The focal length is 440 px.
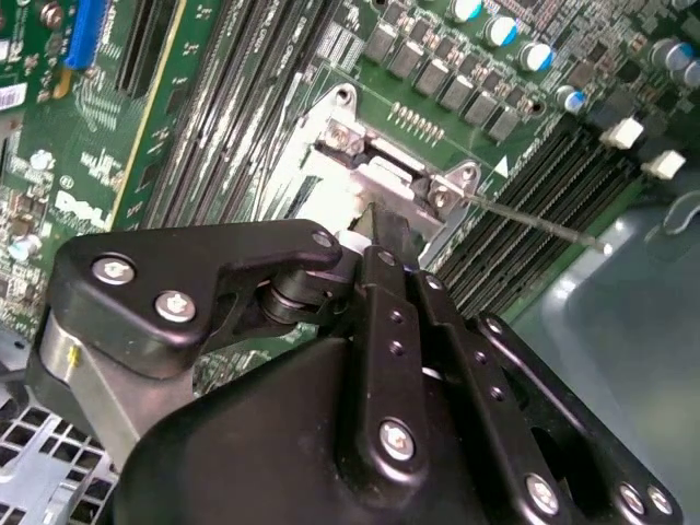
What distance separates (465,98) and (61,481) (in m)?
0.29

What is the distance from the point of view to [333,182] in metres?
0.17

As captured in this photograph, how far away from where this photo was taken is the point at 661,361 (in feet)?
0.44

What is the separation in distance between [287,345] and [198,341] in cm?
15.1

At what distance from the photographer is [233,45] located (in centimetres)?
14.8

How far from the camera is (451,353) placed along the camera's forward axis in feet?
0.32

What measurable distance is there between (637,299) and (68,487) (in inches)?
11.72

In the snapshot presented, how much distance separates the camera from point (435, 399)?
0.09m

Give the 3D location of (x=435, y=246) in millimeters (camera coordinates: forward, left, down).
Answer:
(184, -37, -5)

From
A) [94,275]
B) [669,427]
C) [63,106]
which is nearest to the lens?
[94,275]

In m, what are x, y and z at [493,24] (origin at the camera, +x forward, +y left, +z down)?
(0.136, -0.046, -0.074)

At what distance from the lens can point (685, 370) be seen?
127mm

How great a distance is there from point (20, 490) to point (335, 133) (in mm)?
250

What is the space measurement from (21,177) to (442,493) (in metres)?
0.20

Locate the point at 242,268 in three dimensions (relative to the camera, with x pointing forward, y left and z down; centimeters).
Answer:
(9.3, 2.3, 0.2)

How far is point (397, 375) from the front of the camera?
7.8cm

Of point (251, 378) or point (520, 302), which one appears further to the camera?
point (520, 302)

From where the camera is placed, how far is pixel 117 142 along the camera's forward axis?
169mm

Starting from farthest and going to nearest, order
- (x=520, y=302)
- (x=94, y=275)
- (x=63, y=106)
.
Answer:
(x=520, y=302), (x=63, y=106), (x=94, y=275)

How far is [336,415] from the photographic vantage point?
0.07m

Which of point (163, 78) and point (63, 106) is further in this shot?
point (63, 106)

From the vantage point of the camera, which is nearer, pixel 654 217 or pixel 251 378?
pixel 251 378
